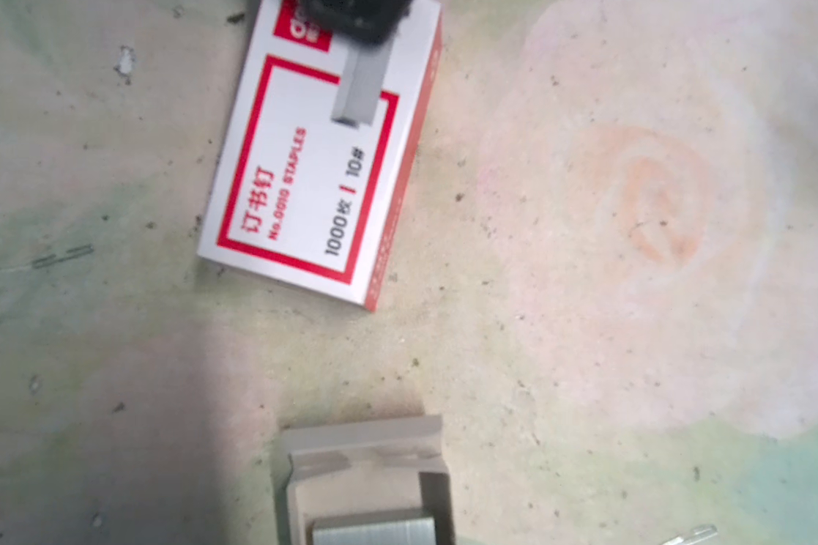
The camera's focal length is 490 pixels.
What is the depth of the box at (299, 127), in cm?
8.4
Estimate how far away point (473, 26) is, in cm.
9.8
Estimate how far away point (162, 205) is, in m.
0.10
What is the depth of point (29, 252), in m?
0.10
